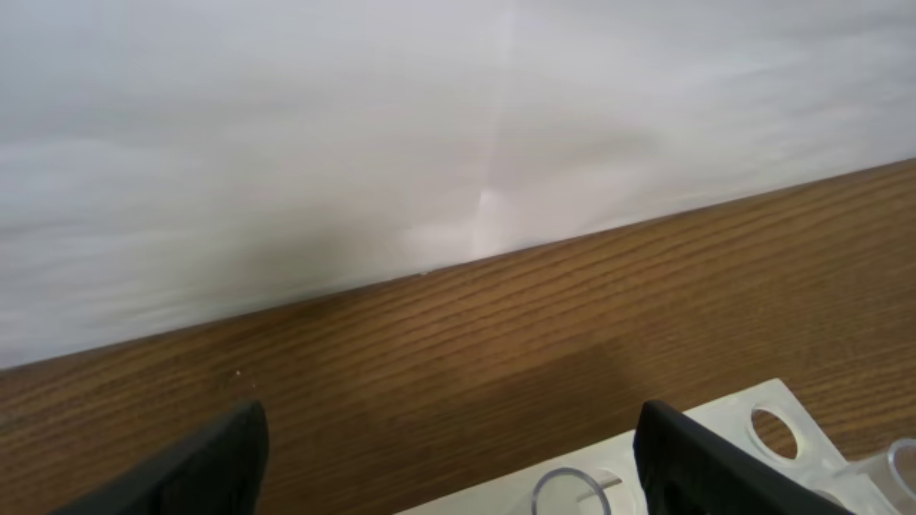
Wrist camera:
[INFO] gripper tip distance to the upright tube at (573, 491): 15 centimeters.
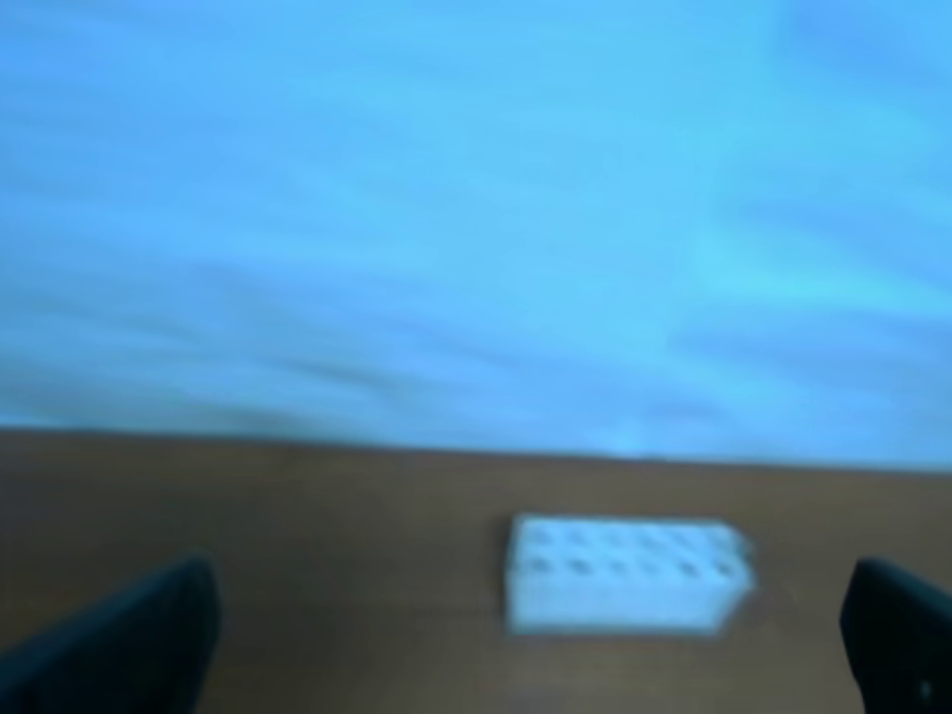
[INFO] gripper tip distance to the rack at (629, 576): 42 centimeters.
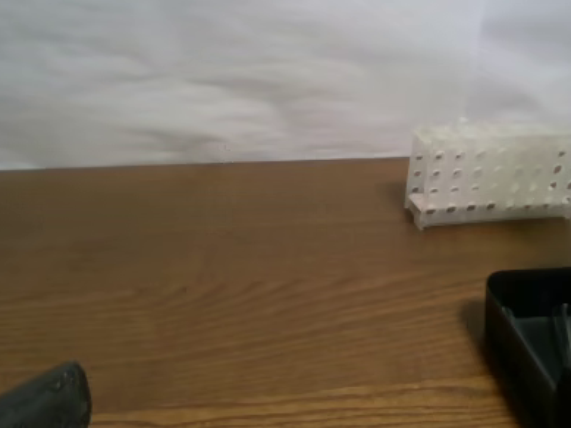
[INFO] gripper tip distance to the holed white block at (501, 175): 43 centimeters.
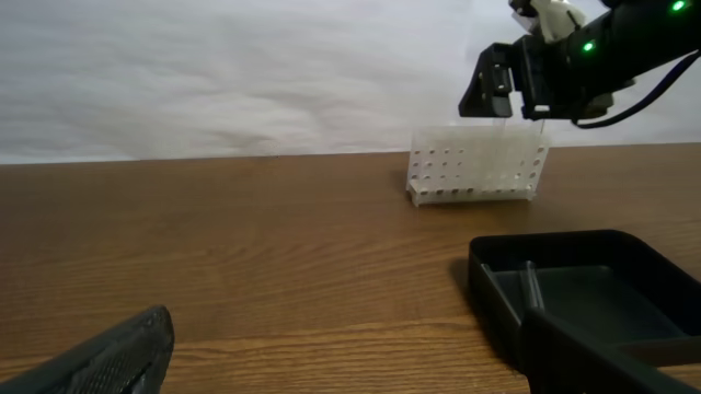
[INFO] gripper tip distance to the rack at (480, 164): 43 centimeters.
